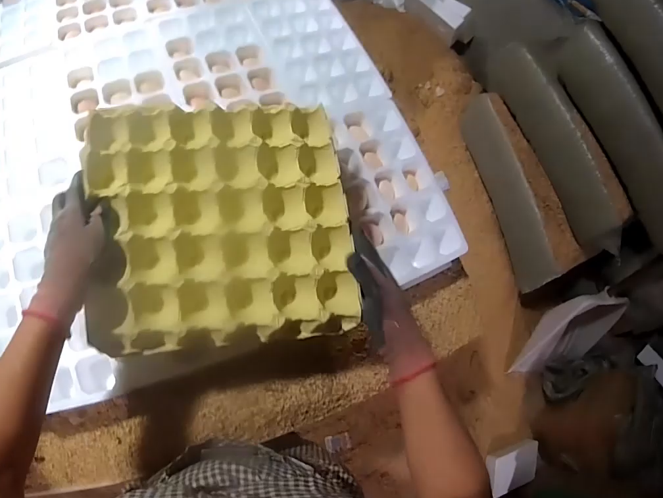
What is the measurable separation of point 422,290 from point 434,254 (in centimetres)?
7.4

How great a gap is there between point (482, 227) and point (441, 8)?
91.6 cm

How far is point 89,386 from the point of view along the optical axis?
1.494 feet

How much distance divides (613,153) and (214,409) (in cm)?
127.9

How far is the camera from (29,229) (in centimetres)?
44.6

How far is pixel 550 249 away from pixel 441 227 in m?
0.860

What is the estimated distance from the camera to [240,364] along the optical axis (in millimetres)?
538

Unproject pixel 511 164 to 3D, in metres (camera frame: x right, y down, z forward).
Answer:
(0.677, -0.282, 1.364)

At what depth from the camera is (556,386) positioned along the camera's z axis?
145.3 cm

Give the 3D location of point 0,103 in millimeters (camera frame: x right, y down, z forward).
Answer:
(-544, -239, 475)

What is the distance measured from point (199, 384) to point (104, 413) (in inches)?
5.84

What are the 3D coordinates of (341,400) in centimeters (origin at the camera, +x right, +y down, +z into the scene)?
(2.5, 23.3, 59.7)

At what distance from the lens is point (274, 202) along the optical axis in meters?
0.461

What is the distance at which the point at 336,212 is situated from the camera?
467 millimetres

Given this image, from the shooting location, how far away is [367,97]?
673 millimetres

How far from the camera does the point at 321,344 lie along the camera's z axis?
582 mm

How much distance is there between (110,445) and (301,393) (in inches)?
11.40

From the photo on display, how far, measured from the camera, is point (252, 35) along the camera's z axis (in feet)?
2.158

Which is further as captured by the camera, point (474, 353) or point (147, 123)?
point (474, 353)
